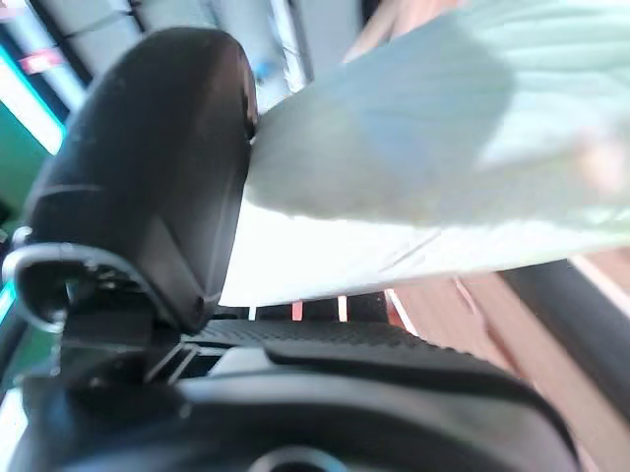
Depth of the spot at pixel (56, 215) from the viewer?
Around 5 cm.
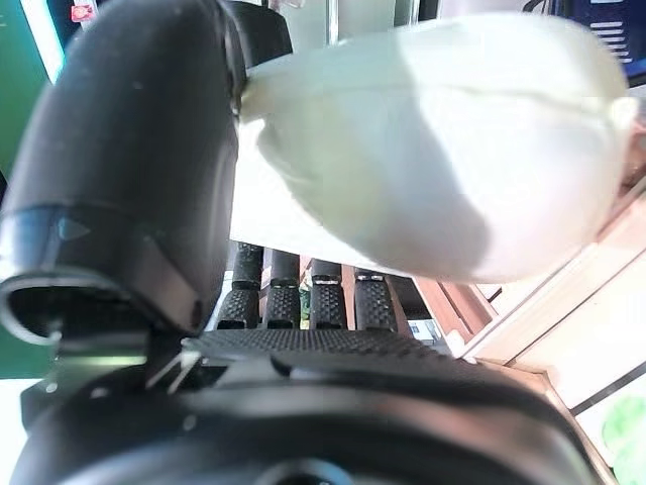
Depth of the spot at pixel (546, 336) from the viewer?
Around 37 cm.
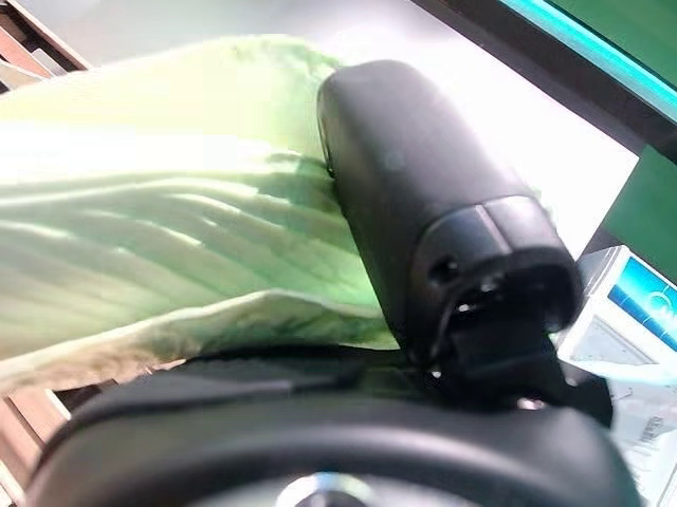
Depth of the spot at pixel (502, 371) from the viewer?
Around 5 cm.
